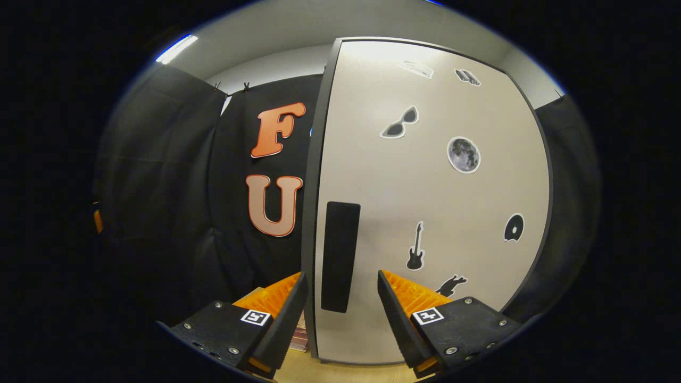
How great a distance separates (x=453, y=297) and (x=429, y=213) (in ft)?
0.514

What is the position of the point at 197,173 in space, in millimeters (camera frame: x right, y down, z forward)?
(-601, -104, 519)

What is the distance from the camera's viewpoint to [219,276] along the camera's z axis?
587 mm

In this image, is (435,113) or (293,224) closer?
(435,113)

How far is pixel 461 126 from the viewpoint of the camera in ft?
0.524

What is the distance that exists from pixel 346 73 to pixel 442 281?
1.134 ft

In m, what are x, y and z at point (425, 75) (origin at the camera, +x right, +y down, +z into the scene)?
(0.121, -0.196, 0.164)

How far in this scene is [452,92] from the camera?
0.159m

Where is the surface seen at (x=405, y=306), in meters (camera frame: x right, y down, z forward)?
(0.040, 0.079, 0.081)

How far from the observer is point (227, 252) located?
58.5cm

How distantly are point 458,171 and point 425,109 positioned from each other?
9.5 centimetres

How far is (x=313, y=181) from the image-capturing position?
0.189 meters

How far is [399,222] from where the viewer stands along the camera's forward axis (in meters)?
0.177

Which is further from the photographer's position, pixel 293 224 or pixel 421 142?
pixel 293 224

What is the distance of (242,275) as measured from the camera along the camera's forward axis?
62.0cm

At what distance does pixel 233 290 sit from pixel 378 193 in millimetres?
936

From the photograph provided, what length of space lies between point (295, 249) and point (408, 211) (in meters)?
0.540

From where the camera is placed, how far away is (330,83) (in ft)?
0.611

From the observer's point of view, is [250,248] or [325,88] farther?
[250,248]

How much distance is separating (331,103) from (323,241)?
0.626ft

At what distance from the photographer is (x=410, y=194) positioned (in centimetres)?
17.4
